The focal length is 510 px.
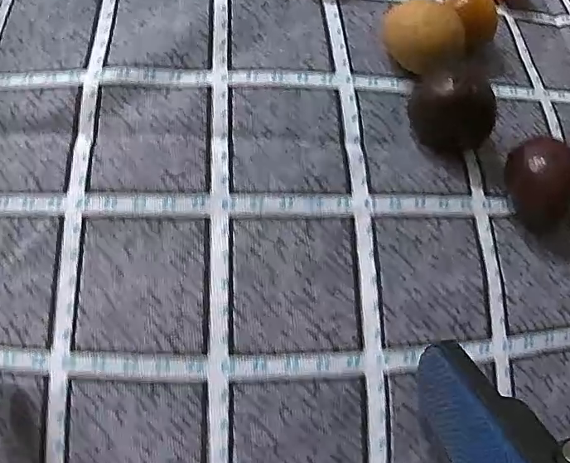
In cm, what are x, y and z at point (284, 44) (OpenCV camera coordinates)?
(0.1, -6.1, 15.9)

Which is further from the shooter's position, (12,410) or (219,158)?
(219,158)

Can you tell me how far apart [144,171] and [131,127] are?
15mm

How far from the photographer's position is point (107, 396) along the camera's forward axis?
0.114 meters

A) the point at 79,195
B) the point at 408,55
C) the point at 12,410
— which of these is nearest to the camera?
the point at 12,410

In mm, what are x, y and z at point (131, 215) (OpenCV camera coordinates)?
(-40, -4, 131)

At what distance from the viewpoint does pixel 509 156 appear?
0.476 ft

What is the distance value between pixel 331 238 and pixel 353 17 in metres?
0.083

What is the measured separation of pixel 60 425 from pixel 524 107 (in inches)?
6.91

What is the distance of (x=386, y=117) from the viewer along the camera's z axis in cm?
15.4

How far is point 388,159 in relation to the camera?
0.487ft

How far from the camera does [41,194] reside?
0.129 meters

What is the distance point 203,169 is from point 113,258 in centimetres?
3.5

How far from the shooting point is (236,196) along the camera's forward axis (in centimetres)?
13.7

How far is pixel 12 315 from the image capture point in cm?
11.6

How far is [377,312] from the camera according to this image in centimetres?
13.2

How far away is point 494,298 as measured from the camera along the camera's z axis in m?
0.138

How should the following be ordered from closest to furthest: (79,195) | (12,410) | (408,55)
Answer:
(12,410) < (79,195) < (408,55)

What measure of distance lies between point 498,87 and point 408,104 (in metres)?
0.045

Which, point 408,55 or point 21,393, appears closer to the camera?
point 21,393

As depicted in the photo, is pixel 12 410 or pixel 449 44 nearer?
pixel 12 410

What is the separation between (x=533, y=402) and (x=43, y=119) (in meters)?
0.165

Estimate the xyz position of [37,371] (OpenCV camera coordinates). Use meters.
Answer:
(-0.060, 0.036, 0.113)
